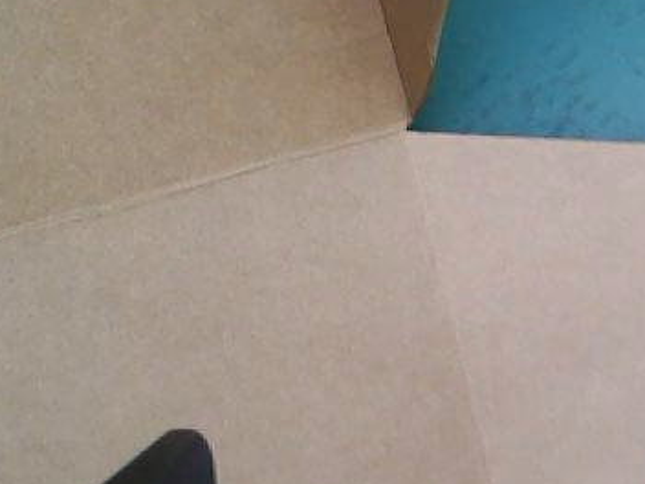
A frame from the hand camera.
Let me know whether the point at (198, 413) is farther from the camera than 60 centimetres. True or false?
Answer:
false
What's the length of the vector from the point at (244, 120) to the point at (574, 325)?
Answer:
13 centimetres
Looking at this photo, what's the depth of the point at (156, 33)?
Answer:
31 centimetres
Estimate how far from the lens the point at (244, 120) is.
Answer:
30 centimetres
